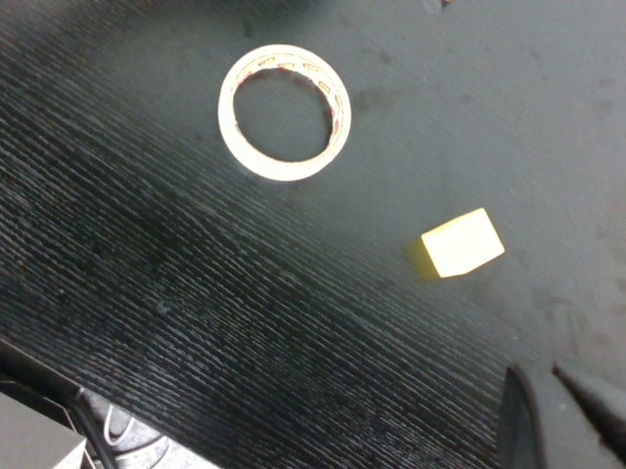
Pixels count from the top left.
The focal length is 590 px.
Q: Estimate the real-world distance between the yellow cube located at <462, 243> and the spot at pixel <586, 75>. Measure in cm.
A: 22.0
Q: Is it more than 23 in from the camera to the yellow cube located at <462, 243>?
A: No
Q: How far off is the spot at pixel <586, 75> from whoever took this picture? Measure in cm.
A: 51.7
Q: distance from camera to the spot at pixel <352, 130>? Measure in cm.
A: 44.8
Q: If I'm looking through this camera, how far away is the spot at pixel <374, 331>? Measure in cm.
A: 43.4
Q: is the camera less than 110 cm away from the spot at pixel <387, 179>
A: Yes
